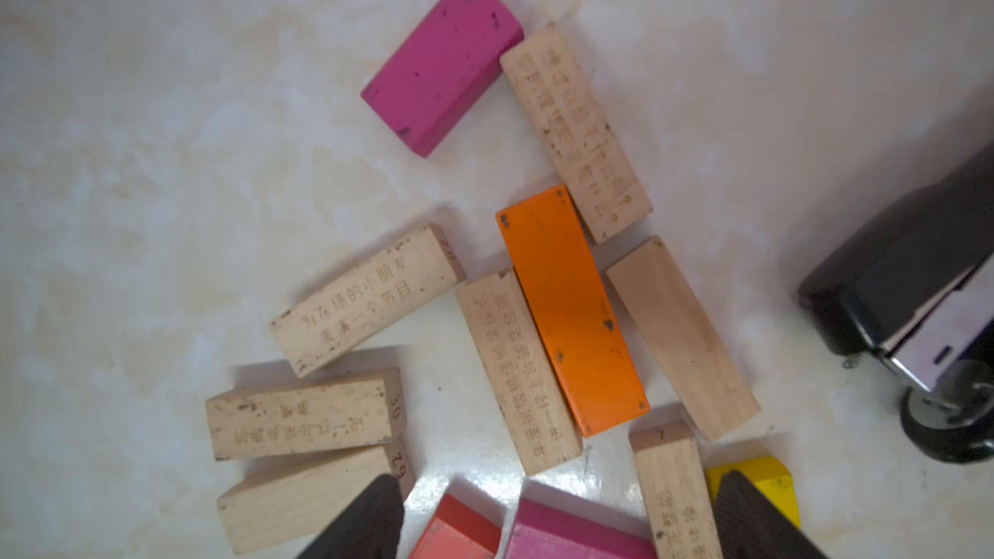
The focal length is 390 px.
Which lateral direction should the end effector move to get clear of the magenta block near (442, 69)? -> right
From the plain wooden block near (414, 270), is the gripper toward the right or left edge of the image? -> right
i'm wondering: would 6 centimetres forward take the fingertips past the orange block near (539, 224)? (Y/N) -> N
